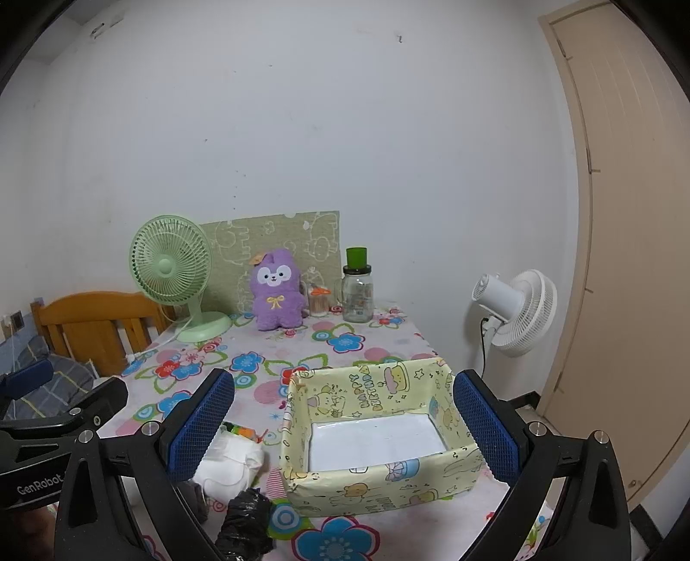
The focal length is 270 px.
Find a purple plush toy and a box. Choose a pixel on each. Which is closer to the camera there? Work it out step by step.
Purple plush toy: pixel (274, 283), depth ≈ 66.4 cm
Box: pixel (410, 386), depth ≈ 32.7 cm
Depths: 32.7 < 66.4
Answer: box
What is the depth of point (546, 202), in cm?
77.7
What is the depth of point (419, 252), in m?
0.794
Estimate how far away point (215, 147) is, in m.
0.623
